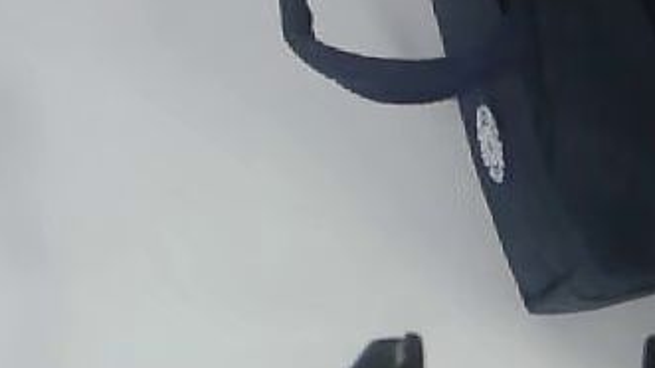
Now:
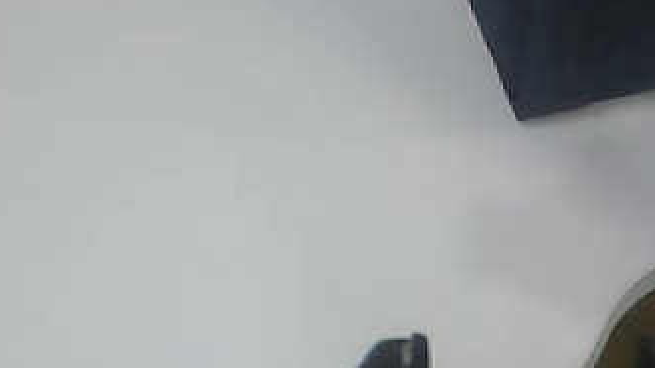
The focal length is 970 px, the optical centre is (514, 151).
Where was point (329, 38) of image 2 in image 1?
[347, 207]
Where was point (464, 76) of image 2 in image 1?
[475, 255]
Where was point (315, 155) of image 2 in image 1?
[345, 343]
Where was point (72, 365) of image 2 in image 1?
out of view
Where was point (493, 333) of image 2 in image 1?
out of view
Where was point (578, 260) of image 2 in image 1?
out of view
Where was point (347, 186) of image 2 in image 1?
out of view
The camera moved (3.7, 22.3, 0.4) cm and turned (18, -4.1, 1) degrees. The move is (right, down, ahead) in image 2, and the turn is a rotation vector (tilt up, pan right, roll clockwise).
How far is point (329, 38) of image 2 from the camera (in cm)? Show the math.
In image 1: (347, 207)
Lens distortion: small
Without the rotation = (347, 207) rotated by (-18, 4.1, -1) degrees = (413, 530)
Parallax in y = 530 - 38 = 492 px
Pixels from centre = 530 - 151 = 379 px
Depth = (focal length × move down - pixels from centre × move ahead) / parallax = (970 × 22.3 - 379 × 0.4) / 492 = (21631 - 151.6) / 492 = 21479.4 / 492 = 43.7 cm
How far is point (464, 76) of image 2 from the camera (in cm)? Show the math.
In image 1: (475, 255)
Lens distortion: small
Without the rotation = (475, 255) rotated by (-18, 4.1, -1) degrees = (549, 585)
Parallax in y = 585 - 76 = 509 px
Pixels from centre = 585 - 151 = 434 px
Depth = (focal length × move down - pixels from centre × move ahead) / parallax = (970 × 22.3 - 434 × 0.4) / 509 = (21631 - 173.6) / 509 = 21457.4 / 509 = 42.2 cm
